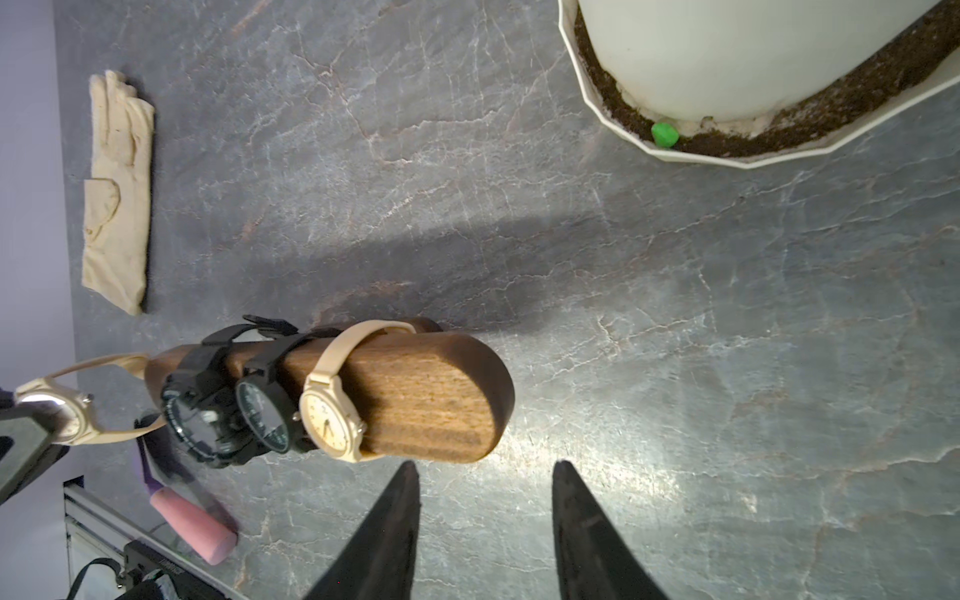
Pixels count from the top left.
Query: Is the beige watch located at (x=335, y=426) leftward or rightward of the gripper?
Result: For the beige watch located at (x=335, y=426), it's left.
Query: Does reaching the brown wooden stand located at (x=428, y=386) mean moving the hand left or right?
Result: Left, as far as I can tell.
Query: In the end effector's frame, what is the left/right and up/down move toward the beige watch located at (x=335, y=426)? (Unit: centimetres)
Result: Go 6.3 centimetres to the left and 2.2 centimetres down.
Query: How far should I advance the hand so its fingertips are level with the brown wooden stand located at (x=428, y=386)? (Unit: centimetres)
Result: 3.9 centimetres more.
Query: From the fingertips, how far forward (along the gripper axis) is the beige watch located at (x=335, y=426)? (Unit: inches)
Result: Approx. 1.5 inches.
